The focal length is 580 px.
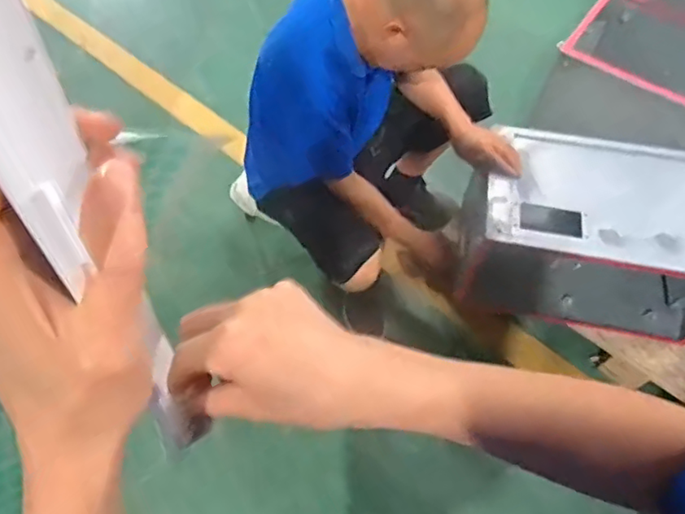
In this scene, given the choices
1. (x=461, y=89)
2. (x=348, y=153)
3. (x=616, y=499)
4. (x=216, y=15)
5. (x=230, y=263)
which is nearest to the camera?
(x=616, y=499)

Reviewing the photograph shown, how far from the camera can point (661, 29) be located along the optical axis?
1.543 m

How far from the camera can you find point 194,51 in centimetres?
228.3

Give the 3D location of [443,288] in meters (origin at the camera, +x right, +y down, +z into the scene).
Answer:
(0.264, 0.081, 1.582)

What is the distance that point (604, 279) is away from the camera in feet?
4.759

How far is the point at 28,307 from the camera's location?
0.167m

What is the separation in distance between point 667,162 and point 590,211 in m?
0.180

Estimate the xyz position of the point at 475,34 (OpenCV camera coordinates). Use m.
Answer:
(0.227, -0.389, 1.014)

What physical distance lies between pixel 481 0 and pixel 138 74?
1333 millimetres

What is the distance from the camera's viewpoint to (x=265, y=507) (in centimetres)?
134.1

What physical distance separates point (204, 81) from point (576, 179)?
5.146ft

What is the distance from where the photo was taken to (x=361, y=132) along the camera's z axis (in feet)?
4.112

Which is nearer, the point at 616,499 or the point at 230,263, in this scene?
the point at 616,499

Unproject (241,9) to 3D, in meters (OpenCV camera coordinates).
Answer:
(-0.414, -0.999, 2.252)

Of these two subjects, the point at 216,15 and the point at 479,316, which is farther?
the point at 216,15

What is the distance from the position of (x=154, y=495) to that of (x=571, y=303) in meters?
1.073

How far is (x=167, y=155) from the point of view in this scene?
165.2 cm

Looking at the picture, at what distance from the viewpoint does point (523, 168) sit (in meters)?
1.256

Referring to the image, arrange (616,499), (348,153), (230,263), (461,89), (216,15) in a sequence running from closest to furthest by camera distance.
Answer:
(616,499) → (348,153) → (461,89) → (230,263) → (216,15)

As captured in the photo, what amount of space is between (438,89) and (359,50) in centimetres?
24.7

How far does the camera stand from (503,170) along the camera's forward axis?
1245mm

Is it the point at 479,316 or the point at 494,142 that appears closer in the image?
the point at 494,142

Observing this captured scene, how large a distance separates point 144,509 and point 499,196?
1021 millimetres
